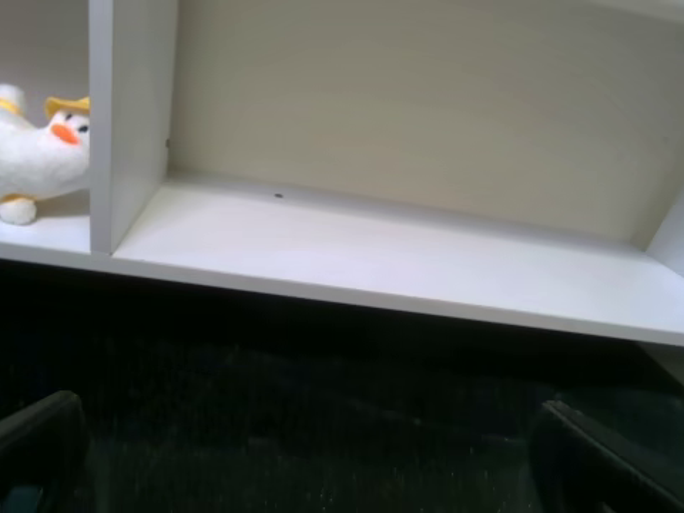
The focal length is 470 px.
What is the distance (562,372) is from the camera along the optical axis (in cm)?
42.3

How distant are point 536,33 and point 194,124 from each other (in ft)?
1.060

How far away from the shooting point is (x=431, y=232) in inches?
17.10

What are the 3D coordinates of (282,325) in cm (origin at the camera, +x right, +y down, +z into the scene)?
(-5.1, 5.9, 39.3)

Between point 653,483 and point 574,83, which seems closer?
point 653,483

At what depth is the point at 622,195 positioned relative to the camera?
20.51 inches

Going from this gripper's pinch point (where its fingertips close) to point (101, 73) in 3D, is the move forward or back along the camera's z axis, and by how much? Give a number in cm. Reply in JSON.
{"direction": "forward", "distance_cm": 14.4}

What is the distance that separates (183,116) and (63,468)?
39.3 cm

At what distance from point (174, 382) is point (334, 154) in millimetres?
263

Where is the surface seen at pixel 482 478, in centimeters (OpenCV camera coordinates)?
(9.0, 14.3, 30.3)

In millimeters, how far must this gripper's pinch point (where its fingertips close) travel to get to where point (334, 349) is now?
289

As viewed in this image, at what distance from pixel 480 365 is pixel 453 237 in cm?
11.6

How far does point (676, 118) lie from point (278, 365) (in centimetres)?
46.0

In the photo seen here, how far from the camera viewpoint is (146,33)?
0.295 m

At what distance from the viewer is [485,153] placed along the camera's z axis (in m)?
0.480

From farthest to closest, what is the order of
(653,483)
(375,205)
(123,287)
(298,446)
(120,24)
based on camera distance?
1. (375,205)
2. (123,287)
3. (298,446)
4. (120,24)
5. (653,483)

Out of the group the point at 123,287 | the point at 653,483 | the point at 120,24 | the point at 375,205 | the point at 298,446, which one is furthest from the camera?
the point at 375,205

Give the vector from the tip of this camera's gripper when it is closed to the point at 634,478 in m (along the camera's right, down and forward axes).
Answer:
(0.049, 0.002, -0.028)

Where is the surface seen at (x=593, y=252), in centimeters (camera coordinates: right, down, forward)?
(25.3, -0.3, 48.5)

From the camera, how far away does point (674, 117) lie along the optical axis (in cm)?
48.5

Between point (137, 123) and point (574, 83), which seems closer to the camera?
point (137, 123)

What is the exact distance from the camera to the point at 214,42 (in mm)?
401

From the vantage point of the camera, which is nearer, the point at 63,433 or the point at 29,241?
the point at 63,433

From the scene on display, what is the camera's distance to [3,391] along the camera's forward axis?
0.902 feet

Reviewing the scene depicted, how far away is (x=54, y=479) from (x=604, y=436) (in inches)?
3.86

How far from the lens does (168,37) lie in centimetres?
36.0

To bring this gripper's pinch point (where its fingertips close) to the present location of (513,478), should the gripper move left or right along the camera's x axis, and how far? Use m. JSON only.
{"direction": "right", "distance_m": 0.118}
